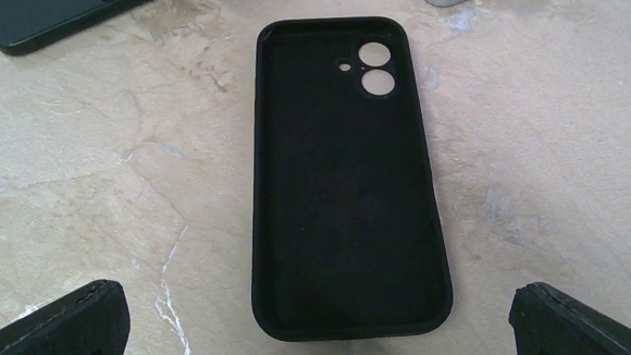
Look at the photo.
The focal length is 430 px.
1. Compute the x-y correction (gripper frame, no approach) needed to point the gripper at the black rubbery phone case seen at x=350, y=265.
Right by 1.3 centimetres, then down by 4.3 centimetres
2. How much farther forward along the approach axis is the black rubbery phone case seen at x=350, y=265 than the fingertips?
6.6 centimetres
